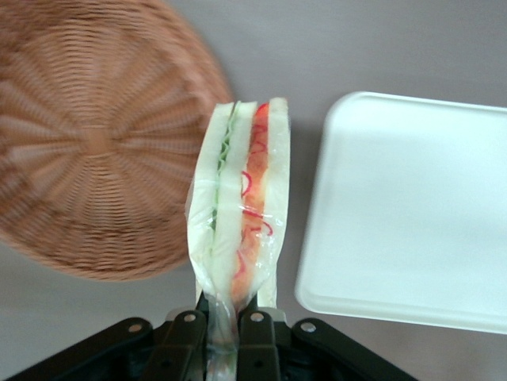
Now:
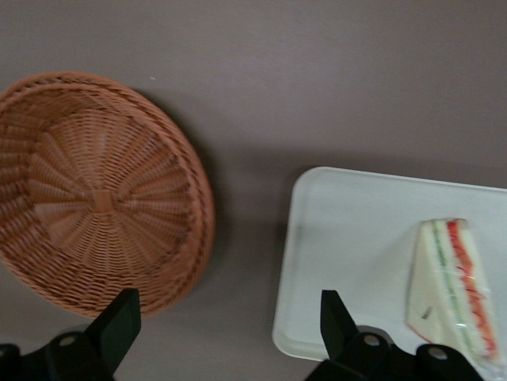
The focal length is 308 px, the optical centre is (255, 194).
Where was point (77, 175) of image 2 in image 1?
[62, 108]
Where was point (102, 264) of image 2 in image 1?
[97, 219]
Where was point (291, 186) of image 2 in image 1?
[323, 116]
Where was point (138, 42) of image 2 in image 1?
out of view
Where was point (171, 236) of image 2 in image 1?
[181, 181]
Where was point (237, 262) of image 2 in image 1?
hidden
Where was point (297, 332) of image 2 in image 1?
[322, 288]
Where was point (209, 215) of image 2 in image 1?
hidden
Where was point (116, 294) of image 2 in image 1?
[115, 252]
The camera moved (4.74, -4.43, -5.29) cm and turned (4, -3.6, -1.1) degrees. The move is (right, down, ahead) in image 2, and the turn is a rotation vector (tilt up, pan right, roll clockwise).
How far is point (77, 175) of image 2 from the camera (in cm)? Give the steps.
In image 1: (62, 108)
Lens distortion: small
Corrected for the turn = (62, 108) rotated by (-4, 3.6, 1.1) degrees = (92, 130)
Parallax in y = 130 - 175 = -45 px
Pixels from centre = 130 - 194 = -64 px
Depth = (focal length × move down - pixels from centre × move ahead) / parallax = (308 × (-4.43) - (-64) × (-5.29)) / (-45) = (-1364.44 - 338.56) / (-45) = -1703 / (-45) = 37.8 cm
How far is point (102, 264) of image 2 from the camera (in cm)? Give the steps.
In image 1: (97, 219)
Lens distortion: small
Corrected for the turn = (97, 219) rotated by (-4, 3.6, 1.1) degrees = (119, 237)
Parallax in y = 237 - 264 = -27 px
Pixels from centre = 237 - 194 = 43 px
Depth = (focal length × move down - pixels from centre × move ahead) / parallax = (308 × (-4.43) - 43 × (-5.29)) / (-27) = (-1364.44 - (-227.47)) / (-27) = -1136.97 / (-27) = 42.1 cm
